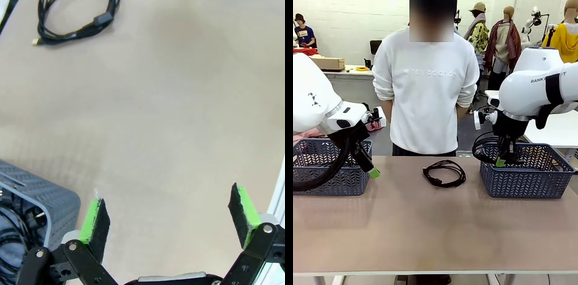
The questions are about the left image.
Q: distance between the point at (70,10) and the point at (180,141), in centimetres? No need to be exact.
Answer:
About 32 centimetres, straight-line.
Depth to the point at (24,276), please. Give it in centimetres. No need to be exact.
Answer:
It's about 7 centimetres away.
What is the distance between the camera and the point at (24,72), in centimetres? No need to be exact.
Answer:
Estimated at 37 centimetres.
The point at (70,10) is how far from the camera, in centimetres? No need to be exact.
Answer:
37 centimetres.
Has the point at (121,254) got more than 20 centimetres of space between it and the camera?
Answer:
yes
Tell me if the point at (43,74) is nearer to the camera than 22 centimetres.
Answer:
no
